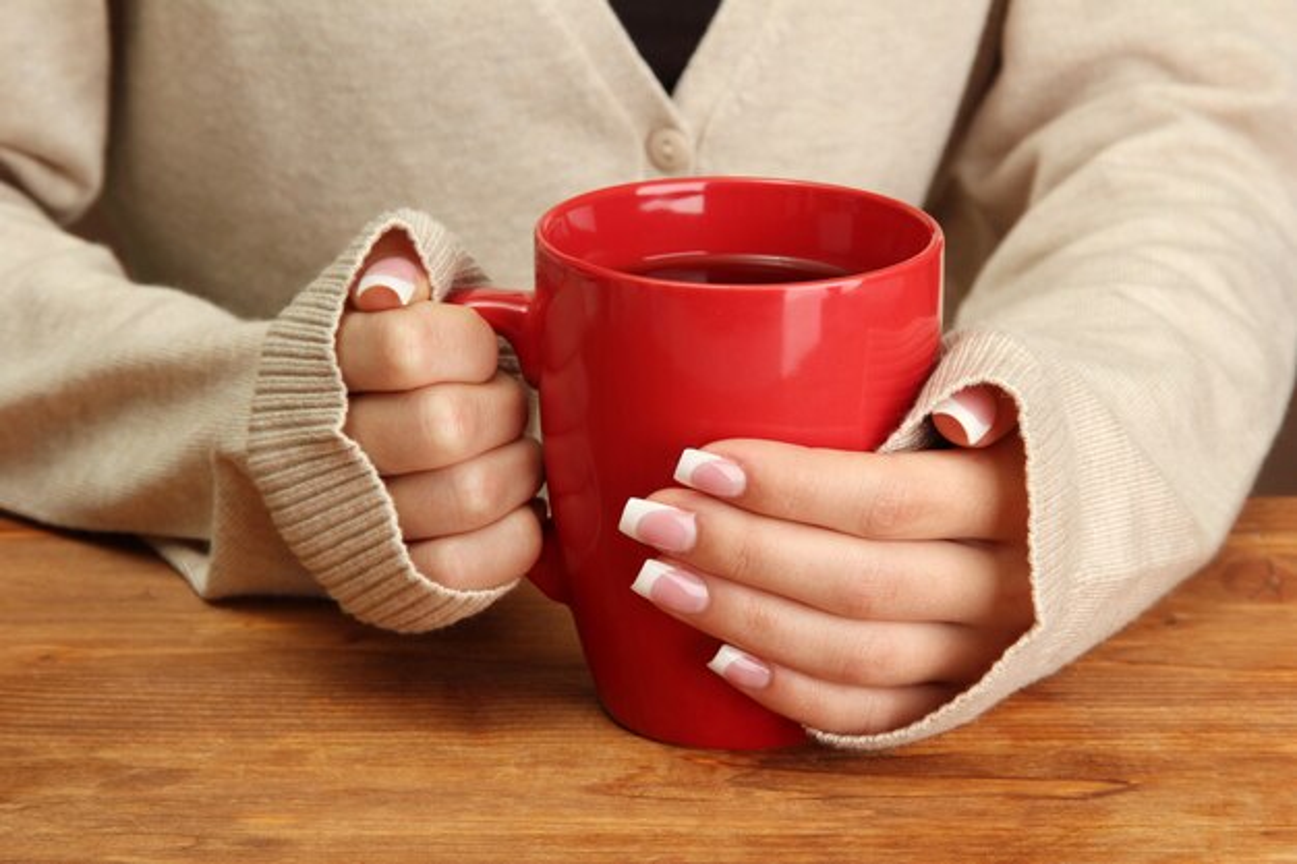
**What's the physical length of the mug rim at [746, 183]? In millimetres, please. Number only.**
90

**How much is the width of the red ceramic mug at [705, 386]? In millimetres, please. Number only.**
99

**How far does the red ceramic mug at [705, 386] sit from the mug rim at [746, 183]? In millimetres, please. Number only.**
77

